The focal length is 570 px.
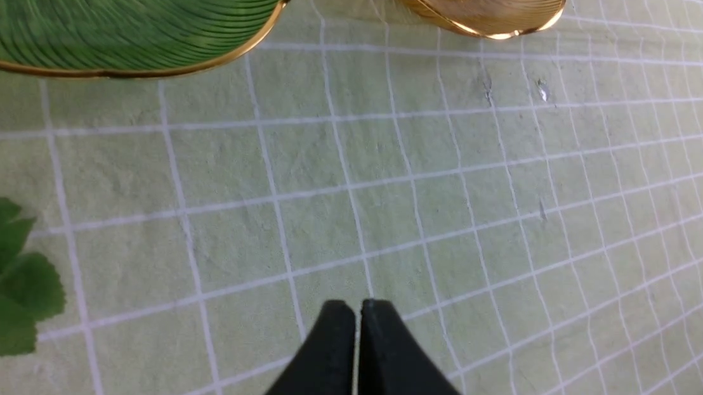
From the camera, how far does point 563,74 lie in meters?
0.475

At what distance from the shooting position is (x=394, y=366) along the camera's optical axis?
0.087 meters

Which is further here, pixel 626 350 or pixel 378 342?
pixel 626 350

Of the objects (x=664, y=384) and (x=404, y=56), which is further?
(x=664, y=384)

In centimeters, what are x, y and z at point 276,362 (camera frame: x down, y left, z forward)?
(8.0, 3.6, 27.5)

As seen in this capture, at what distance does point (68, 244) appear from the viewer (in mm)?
232

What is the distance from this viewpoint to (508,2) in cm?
41.6

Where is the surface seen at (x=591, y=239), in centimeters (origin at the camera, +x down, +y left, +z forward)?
(3.4, -18.9, 45.4)

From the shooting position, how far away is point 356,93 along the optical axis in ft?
1.104

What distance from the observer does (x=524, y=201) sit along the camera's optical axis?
414 millimetres

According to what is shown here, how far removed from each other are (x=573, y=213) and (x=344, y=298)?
0.229m

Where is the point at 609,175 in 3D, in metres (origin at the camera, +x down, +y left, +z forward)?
(-0.018, -0.217, 0.486)

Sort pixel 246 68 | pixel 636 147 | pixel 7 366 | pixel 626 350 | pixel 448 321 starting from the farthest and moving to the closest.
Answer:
pixel 636 147
pixel 626 350
pixel 448 321
pixel 246 68
pixel 7 366

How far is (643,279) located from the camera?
1.598 ft

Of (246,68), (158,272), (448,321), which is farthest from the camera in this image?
(448,321)

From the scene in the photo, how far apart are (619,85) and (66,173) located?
471 millimetres

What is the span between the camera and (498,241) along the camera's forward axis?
38.9 centimetres

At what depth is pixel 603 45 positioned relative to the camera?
0.522 metres

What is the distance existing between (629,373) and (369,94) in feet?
1.003

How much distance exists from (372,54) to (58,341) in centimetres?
22.9

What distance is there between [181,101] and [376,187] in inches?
4.72

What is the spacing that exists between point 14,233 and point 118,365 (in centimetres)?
6.7
